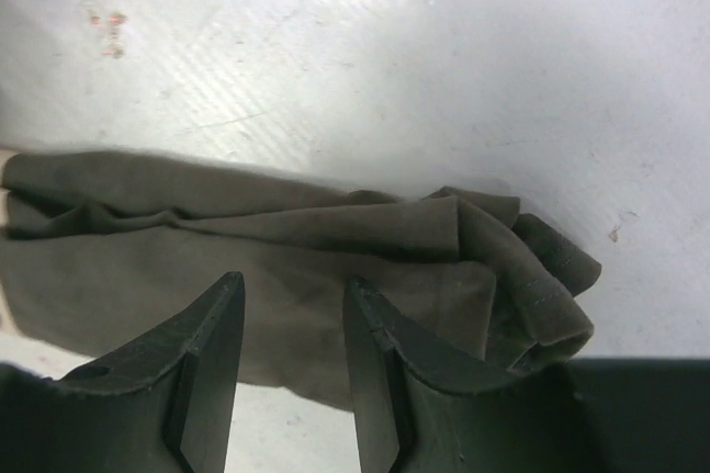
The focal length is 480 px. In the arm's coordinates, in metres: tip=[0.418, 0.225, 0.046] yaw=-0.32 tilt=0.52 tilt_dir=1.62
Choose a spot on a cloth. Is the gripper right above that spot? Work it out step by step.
Cloth: pixel (132, 225)
Where the gripper would land: (301, 261)
Error right in the picture: about -0.066 m
Error up in the picture: about 0.005 m
Picture right, in the arm's axes = (cos(yaw), sin(yaw)) = (cos(-0.32), sin(-0.32)) = (0.949, -0.315)
Picture up, in the arm's axes = (-sin(yaw), cos(yaw)) = (0.315, 0.949)
Move = error right * picture right + error up * picture up = -0.066 * (0.949, -0.315) + 0.005 * (0.315, 0.949) = (-0.061, 0.026) m
Target = tip + move = (0.418, 0.225) + (-0.061, 0.026) = (0.357, 0.251) m
Length of the move = sqrt((-0.061)^2 + 0.026^2) = 0.066 m
Lined up (within 0.02 m)? 0.066 >= 0.02, so no
